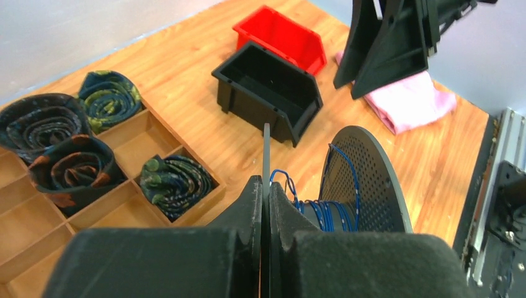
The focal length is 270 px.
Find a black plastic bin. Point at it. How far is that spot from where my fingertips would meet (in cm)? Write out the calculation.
Where the fingertips would meet: pixel (266, 185), depth: about 14.9 cm
Black plastic bin: pixel (267, 90), depth: about 54.5 cm
Ahead = object depth - fingertip depth = 54.5 - 14.9 = 39.6 cm
Right of the fingertips: about 0.0 cm
Down from the fingertips: about -14.3 cm
Straight-line distance = sqrt(ahead^2 + right^2 + down^2) = sqrt(39.6^2 + 0.0^2 + (-14.3)^2) = 42.1 cm
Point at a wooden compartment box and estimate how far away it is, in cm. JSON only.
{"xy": [35, 245], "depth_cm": 29.5}
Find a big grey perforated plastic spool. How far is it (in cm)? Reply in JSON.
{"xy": [384, 214], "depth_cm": 14.1}
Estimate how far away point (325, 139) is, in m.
0.516
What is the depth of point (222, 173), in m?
0.434
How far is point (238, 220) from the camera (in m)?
0.087
